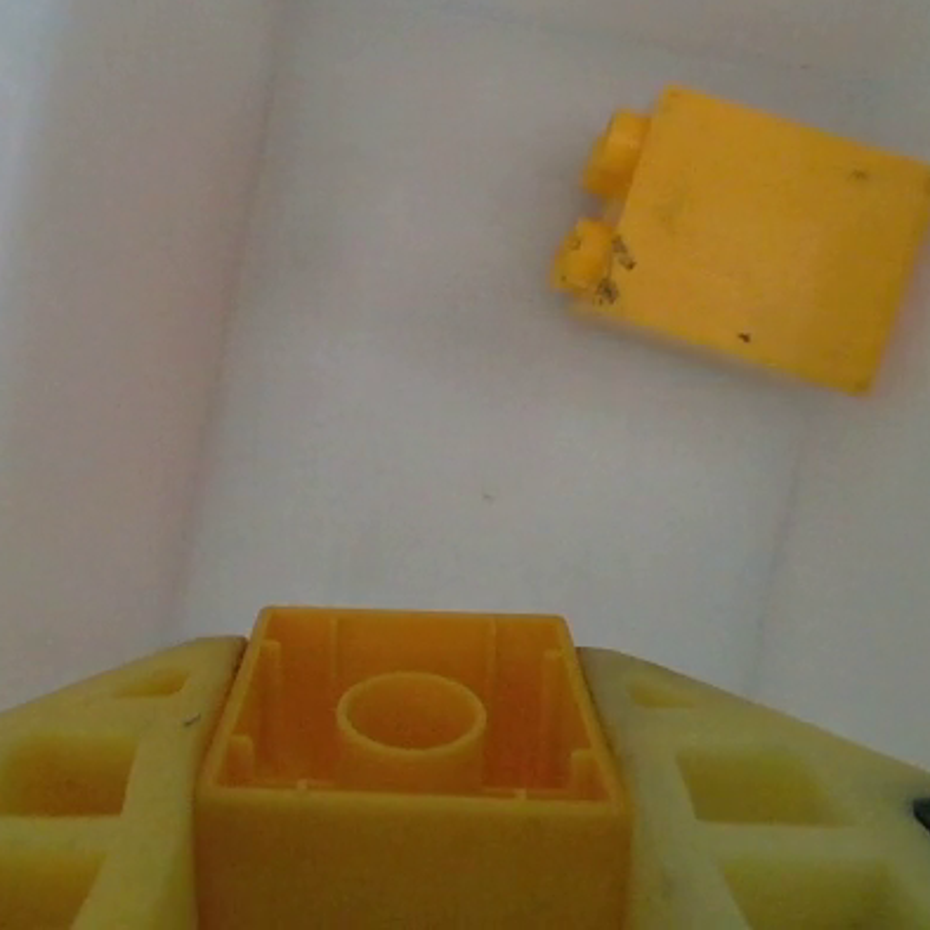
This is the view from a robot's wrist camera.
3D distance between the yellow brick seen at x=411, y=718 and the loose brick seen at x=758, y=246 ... 8.4 centimetres
